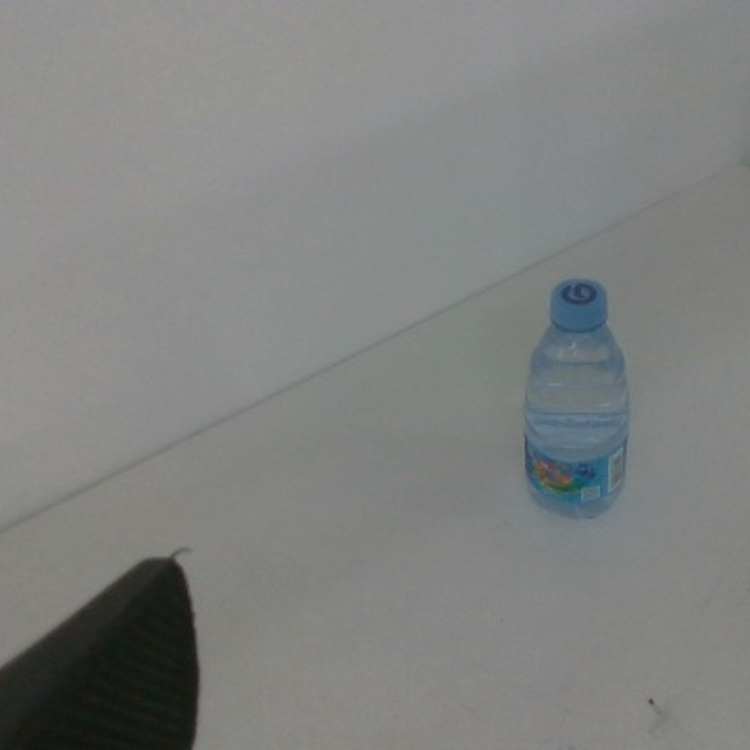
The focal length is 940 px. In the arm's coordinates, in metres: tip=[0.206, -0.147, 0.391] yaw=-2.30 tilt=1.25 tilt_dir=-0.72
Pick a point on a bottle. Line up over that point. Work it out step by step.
Bottle: at (580, 378)
Where the gripper would land: below the image
Error right in the image: about 0.053 m
Error up in the image: about 0.321 m
Image right, in the arm's axes = (cos(yaw), sin(yaw)) = (cos(-2.30), sin(-2.30)) = (-0.666, -0.746)
Image up, in the arm's axes = (-sin(yaw), cos(yaw)) = (0.746, -0.666)
Move = error right * image right + error up * image up = 0.053 * (-0.666, -0.746) + 0.321 * (0.746, -0.666) = (0.204, -0.253) m
New position = tip + move = (0.206, -0.147) + (0.204, -0.253) = (0.410, -0.400) m
Length of the move = sqrt(0.204^2 + (-0.253)^2) = 0.325 m
Lined up to begin with (within 0.02 m)? 0.325 >= 0.02, so no
